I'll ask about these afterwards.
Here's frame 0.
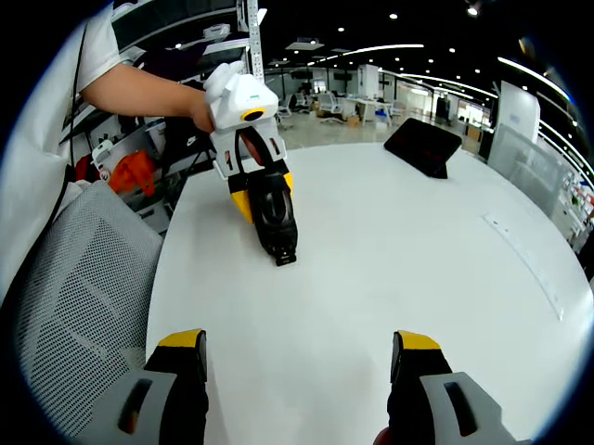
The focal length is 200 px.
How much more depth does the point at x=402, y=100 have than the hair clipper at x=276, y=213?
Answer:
3.79 m
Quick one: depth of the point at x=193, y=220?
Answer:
0.31 m
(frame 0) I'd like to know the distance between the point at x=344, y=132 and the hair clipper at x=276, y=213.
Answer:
3.71 m
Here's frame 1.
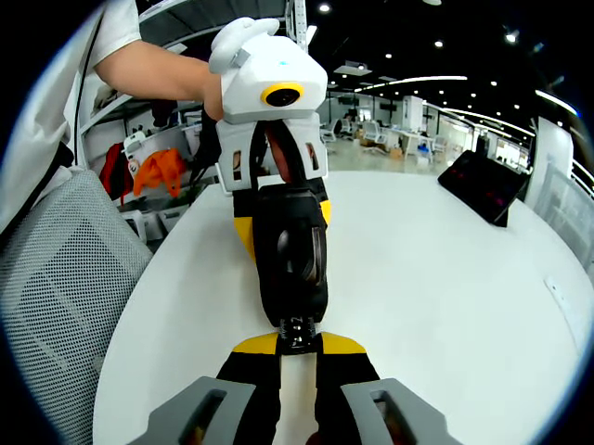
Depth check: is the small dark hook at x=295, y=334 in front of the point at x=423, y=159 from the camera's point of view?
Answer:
yep
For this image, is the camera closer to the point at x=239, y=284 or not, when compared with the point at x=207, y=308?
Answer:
nope
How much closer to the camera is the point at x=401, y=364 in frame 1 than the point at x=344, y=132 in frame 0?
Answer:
3.16 m
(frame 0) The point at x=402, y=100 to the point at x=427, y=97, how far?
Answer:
0.82 m
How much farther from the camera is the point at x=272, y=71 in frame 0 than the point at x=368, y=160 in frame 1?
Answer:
0.63 m
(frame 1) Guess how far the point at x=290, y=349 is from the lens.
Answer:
0.11 m
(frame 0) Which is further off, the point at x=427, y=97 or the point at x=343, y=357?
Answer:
the point at x=427, y=97
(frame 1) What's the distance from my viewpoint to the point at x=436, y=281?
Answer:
0.16 m
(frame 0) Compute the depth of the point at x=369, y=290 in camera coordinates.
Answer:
0.19 m
